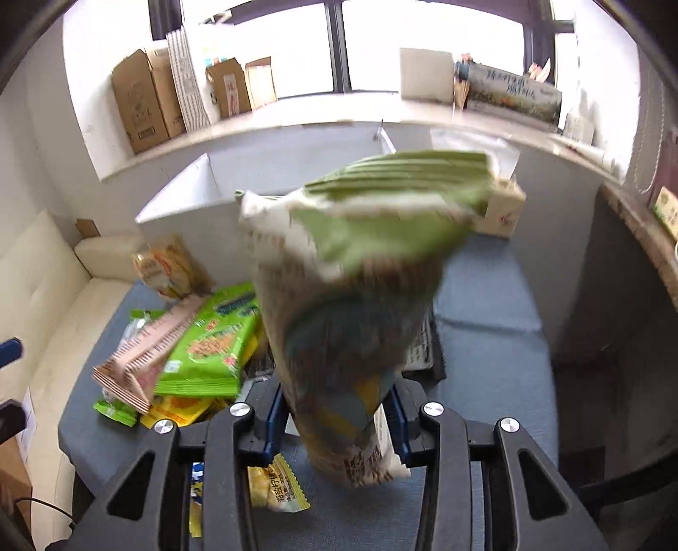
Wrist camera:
- Depth of the point at (490, 347) from the viewer?
A) 32.6 centimetres
B) 21.7 centimetres
- B)
- Quick one: how much further out is the point at (175, 154) than the point at (201, 238)?
A) 14.7 centimetres
B) 9.4 centimetres
C) 22.9 centimetres
D) 6.1 centimetres
- C)
- Of the point at (162, 341) and the point at (256, 429), which is a longer way from the camera?
A) the point at (256, 429)
B) the point at (162, 341)
- B)
- distance from camera to the point at (312, 376)?
A) 6.4 centimetres
B) 21.7 centimetres
C) 11.8 centimetres
- A)
- Please determine how far apart the point at (490, 347) and the point at (201, 238) are.
A) 7.4 centimetres
B) 30.8 centimetres
C) 15.1 centimetres
D) 3.6 centimetres
- B)
- Check whether the distance from the camera to the point at (516, 343) exceeds 10 centimetres.
A) Yes
B) No
- A)
